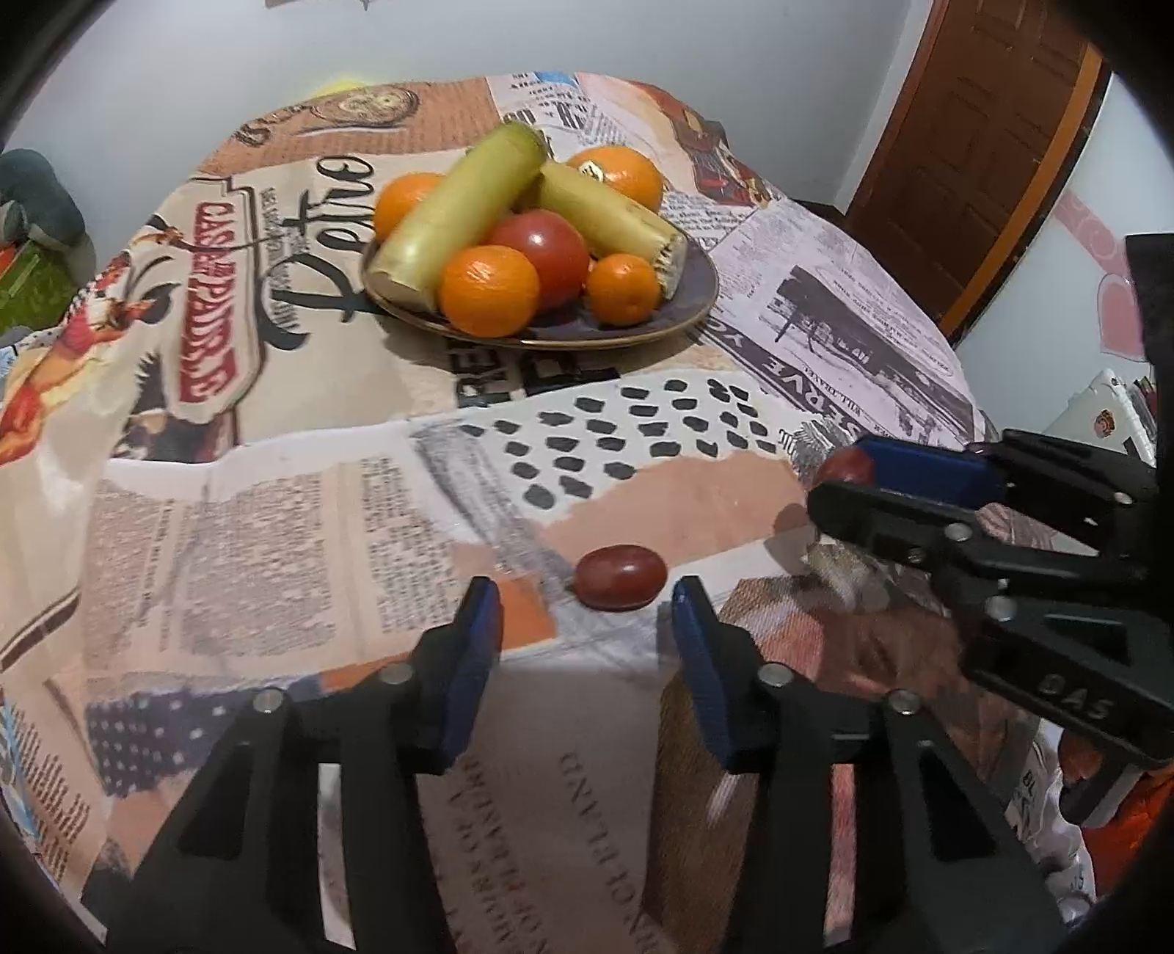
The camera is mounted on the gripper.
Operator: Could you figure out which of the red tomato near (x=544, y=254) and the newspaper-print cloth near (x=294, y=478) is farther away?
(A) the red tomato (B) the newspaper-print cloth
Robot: A
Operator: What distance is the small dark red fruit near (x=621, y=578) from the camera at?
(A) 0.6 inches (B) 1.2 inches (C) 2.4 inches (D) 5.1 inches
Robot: D
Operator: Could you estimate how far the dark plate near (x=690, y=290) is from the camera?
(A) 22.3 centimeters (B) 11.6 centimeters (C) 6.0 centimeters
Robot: A
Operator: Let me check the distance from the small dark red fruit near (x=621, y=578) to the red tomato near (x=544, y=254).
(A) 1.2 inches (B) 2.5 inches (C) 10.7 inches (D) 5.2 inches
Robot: D
